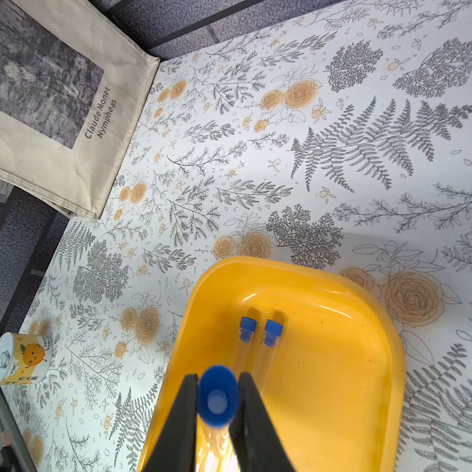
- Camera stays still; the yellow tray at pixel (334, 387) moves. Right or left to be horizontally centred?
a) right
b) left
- b) left
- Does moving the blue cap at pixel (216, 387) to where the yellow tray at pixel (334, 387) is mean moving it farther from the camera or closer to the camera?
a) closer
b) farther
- b) farther
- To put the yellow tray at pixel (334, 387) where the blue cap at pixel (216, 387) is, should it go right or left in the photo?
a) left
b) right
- a) left
